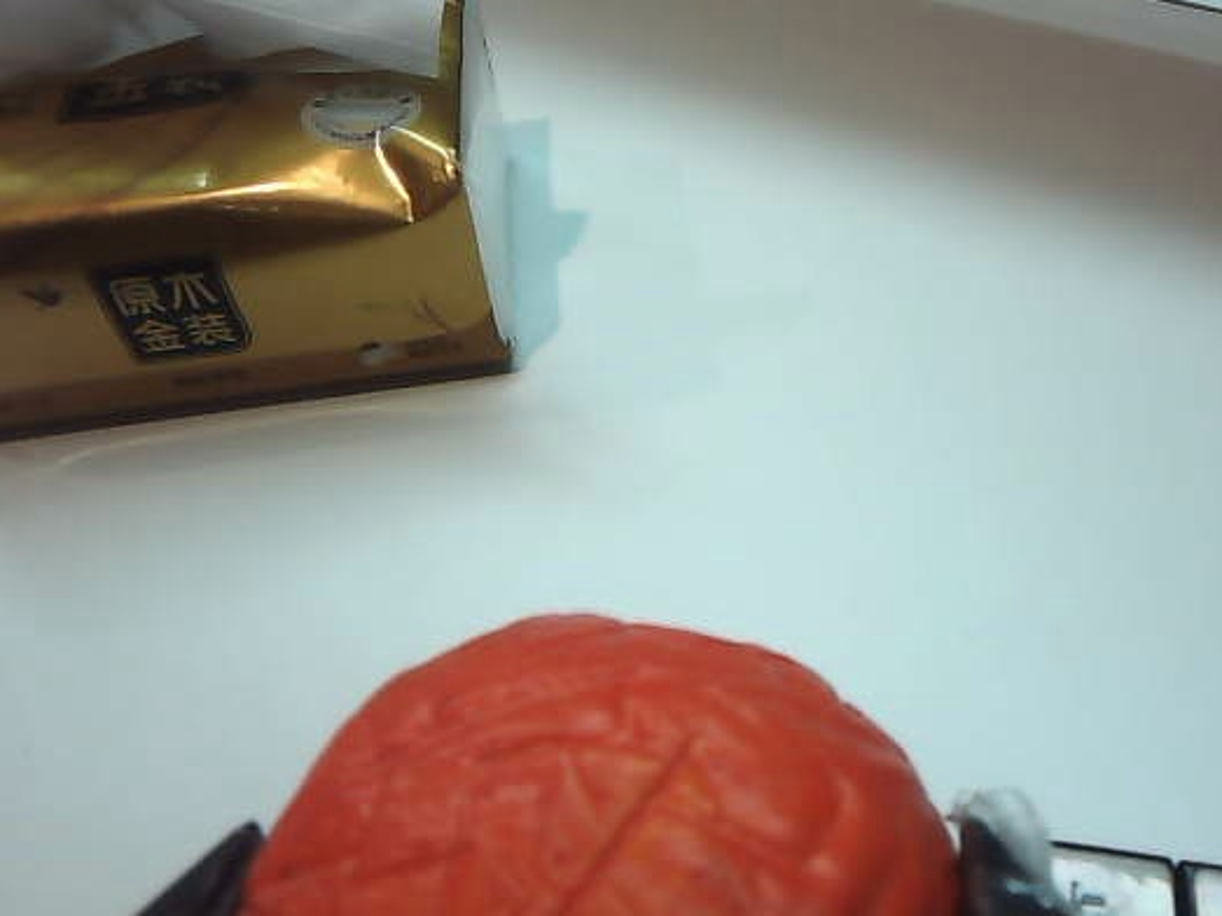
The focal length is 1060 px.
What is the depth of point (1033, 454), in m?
0.23
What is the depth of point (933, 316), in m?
0.27
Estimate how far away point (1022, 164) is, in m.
0.31
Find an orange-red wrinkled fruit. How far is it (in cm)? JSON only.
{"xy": [585, 802], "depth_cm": 8.4}
